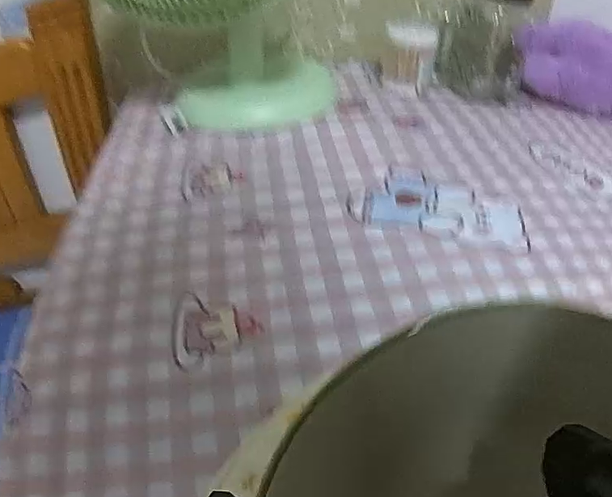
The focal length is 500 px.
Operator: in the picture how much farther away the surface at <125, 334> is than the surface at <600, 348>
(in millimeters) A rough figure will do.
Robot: 174 millimeters
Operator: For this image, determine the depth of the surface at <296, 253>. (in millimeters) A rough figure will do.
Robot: 329 millimeters
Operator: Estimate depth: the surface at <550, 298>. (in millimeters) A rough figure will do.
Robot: 298 millimeters
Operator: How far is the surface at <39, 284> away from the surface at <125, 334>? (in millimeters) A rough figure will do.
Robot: 595 millimeters
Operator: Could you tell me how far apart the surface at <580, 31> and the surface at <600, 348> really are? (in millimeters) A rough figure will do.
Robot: 562 millimeters
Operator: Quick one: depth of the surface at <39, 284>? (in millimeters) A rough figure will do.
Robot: 765 millimeters
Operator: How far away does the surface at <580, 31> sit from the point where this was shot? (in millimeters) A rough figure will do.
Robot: 509 millimeters
